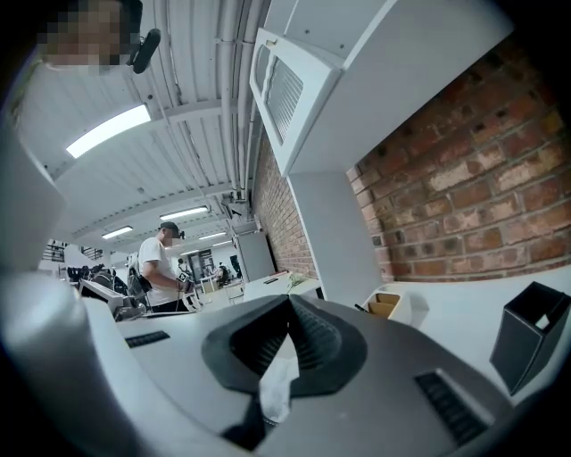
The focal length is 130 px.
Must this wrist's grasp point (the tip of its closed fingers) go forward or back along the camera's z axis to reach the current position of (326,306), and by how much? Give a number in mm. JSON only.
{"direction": "back", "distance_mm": 20}

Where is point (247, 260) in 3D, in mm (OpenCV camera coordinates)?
(-679, 525, 2188)

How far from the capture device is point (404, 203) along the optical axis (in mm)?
339

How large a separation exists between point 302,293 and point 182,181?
2861mm

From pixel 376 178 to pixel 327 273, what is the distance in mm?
366

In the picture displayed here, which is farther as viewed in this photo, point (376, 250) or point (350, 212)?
point (376, 250)

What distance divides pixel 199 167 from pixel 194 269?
2722mm

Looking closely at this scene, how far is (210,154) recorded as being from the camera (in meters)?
1.888

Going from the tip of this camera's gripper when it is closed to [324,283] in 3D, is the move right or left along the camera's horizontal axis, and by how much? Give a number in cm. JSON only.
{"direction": "right", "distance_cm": 10.4}

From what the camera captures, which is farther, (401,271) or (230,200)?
(230,200)

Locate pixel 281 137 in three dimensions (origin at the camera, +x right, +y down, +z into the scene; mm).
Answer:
(-18, -262, 340)

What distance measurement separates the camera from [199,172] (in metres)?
2.110

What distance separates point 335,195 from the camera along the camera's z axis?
412 mm

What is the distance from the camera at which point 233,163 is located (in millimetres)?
1833

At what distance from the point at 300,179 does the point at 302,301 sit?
14.06 inches

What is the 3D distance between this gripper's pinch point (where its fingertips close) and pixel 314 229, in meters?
0.276

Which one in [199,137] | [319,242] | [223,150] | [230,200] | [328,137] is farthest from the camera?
[230,200]

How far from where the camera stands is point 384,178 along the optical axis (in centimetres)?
38.4

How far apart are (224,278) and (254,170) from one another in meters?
2.833

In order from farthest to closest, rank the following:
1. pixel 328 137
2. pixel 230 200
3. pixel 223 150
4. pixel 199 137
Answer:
1. pixel 230 200
2. pixel 223 150
3. pixel 199 137
4. pixel 328 137

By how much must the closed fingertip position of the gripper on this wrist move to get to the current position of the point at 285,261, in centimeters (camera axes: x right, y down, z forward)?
(-3.2, 39.2, 168.2)

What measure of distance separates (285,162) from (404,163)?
354mm

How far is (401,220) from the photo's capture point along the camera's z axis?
0.360 m

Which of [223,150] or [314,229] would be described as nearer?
[314,229]

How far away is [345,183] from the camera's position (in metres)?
0.440

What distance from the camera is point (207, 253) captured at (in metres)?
3.402

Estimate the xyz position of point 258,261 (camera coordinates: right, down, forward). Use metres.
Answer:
(-0.504, 0.545, 2.229)
